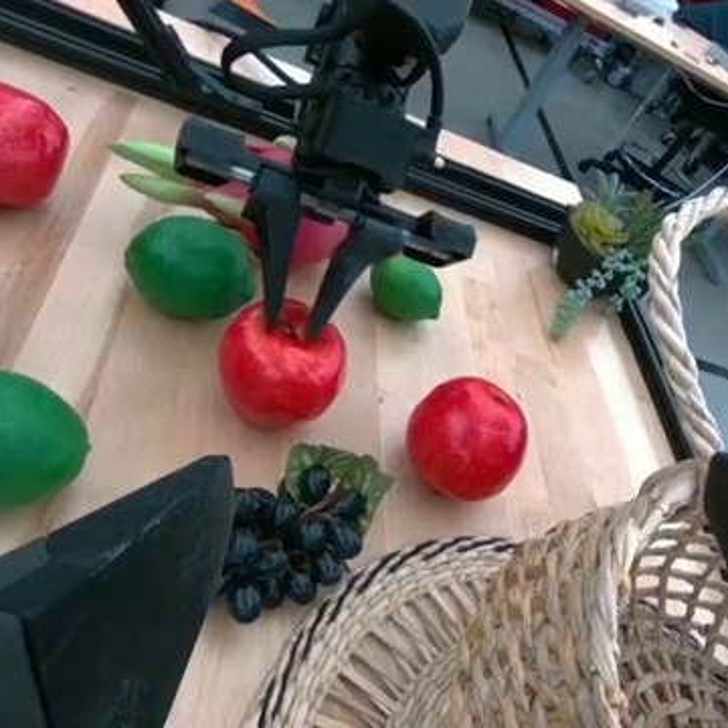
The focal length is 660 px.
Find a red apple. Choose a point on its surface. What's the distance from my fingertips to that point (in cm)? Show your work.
Where the fingertips would meet: at (468, 479), depth ~ 10.9 cm
Red apple: at (278, 367), depth ~ 37.9 cm
Ahead = object depth - fingertip depth = 37.9 - 10.9 = 27.0 cm
Right of the fingertips ~ -8.4 cm
Down from the fingertips ~ -1.9 cm
Distance = sqrt(ahead**2 + right**2 + down**2) = sqrt(27.0**2 + (-8.4)**2 + (-1.9)**2) = 28.3 cm
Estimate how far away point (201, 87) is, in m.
0.60
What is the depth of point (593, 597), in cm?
20.9
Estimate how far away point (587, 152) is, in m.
3.30
